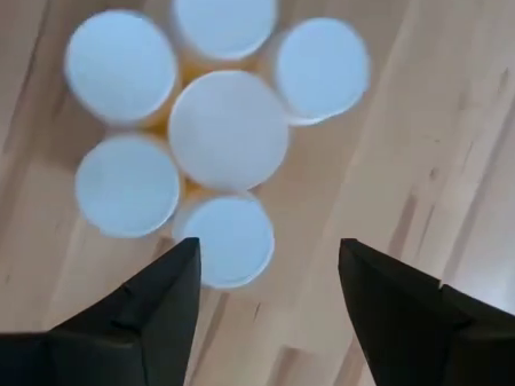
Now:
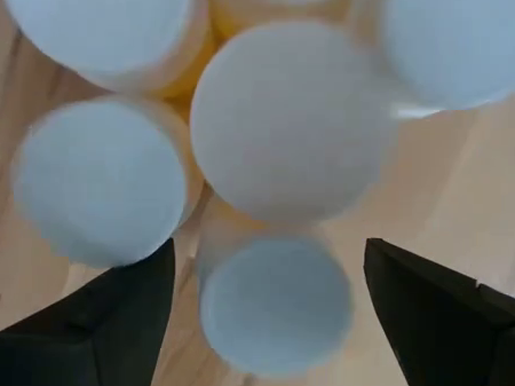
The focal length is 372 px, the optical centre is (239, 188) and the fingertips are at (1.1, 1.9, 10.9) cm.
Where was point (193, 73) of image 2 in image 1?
[168, 104]
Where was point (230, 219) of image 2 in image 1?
[194, 193]
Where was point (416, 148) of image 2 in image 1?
[322, 151]
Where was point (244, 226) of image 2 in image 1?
[203, 192]
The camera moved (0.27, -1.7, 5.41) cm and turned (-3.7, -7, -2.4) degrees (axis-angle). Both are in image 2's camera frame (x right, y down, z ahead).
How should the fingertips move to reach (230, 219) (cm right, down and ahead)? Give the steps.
In image 1: (194, 193)
Lens distortion: small
Without the rotation = (194, 193) rotated by (3.7, 7, 2.4) degrees = (240, 168)
Shift in y = 168 − 219 = -51 px
Pixels from centre = 168 − 188 = -20 px
Depth = (focal length × move down − pixels from centre × move ahead) / shift = (372 × (-1.7) − (-20) × 5.41) / (-51) = (-632.4 − (-108.2)) / (-51) = -524.2 / (-51) = 10.3 cm
Right of the camera = (x − centre x) × depth / focal length = (230 − 239) × 10.3 / 372 = -0.2 cm
Down from the camera = (y − centre y) × depth / focal length = (219 − 188) × 10.3 / 372 = 0.9 cm
From the fingertips = (right, down, depth) − fingertips = (-0.2, 0.9, 10.3) − (1.1, 1.9, 10.9) = (-1.3, -1.0, -0.6) cm
If I closed now, would that point be between the fingertips? maybe
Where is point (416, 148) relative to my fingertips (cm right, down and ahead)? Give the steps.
In image 1: (322, 151)
Lens distortion: small
Without the rotation = (322, 151) rotated by (3.7, 7, 2.4) degrees = (374, 129)
Shift in x = 374 − 416 = -42 px
Pixels from centre = 374 − 239 = 135 px
Depth = (focal length × move right − pixels from centre × move ahead) / shift = (372 × 0.27 − 135 × 5.41) / (-42) = (100.44 − 730.35) / (-42) = -629.91 / (-42) = 15.0 cm
Right of the camera = (x − centre x) × depth / focal length = (416 − 239) × 15.0 / 372 = 7.1 cm
Down from the camera = (y − centre y) × depth / focal length = (148 − 188) × 15.0 / 372 = -1.6 cm
From the fingertips = (right, down, depth) − fingertips = (7.1, -1.6, 15.0) − (1.1, 1.9, 10.9) = (6.0, -3.5, 4.1) cm
If I closed now, would that point be between the fingertips? no
